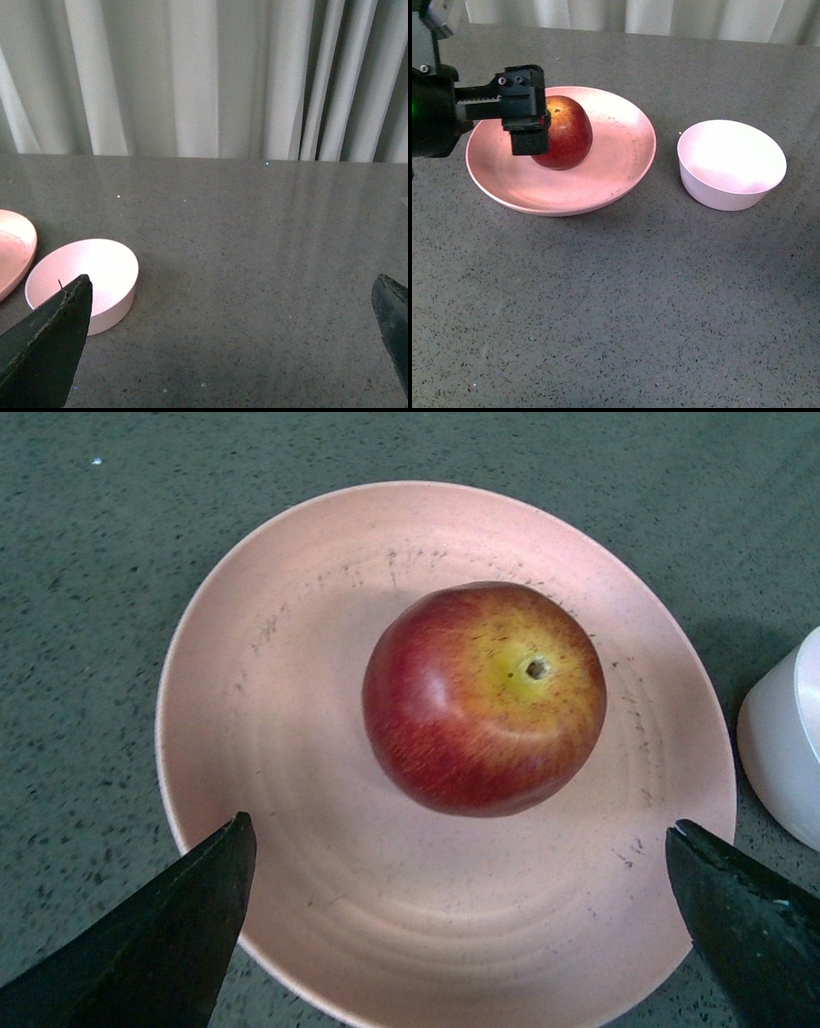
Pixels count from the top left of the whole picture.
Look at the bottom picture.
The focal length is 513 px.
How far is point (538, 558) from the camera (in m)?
0.24
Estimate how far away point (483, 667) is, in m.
0.14
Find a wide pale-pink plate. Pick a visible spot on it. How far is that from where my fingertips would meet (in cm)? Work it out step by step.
Where the fingertips would meet: at (453, 834), depth ≈ 10.2 cm
Wide pale-pink plate: at (284, 745), depth ≈ 19.1 cm
Forward = object depth − fingertip depth = 19.1 − 10.2 = 8.9 cm
Right of the fingertips ≈ -5.6 cm
Down from the fingertips ≈ -1.4 cm
Straight-line distance = √(forward² + right² + down²) = √(8.9² + (-5.6)² + (-1.4)²) = 10.6 cm
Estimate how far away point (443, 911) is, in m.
0.18
